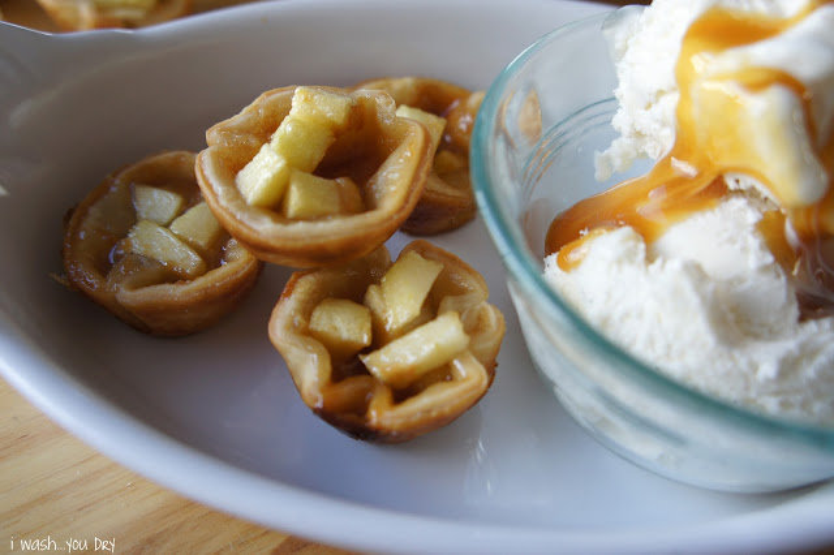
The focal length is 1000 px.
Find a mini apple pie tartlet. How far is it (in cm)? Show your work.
Pixel: (314, 173)
Edges: (200, 184), (429, 163)
Apparent size = sqrt((429 - 200)**2 + (184 - 163)**2) = 230 px
Actual size ~ 5.1 cm
Depth = focal length * actual size / apparent size = 1000 * 5.1 / 230 = 22.2 cm
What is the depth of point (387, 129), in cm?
23.3
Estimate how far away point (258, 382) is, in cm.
23.7
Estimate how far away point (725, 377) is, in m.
0.200
